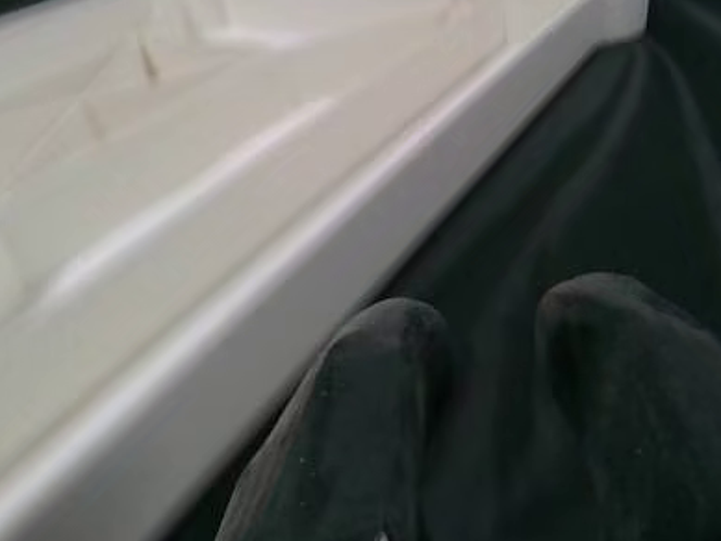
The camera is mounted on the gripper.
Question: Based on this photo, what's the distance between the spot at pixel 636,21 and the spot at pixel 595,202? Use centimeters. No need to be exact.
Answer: approx. 22 centimeters

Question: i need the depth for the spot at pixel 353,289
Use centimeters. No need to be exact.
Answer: approx. 22 centimeters

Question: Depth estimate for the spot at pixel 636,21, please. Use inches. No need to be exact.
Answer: approx. 16 inches

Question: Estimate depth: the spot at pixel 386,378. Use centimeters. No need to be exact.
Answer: approx. 7 centimeters

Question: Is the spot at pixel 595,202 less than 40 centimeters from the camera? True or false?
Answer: true

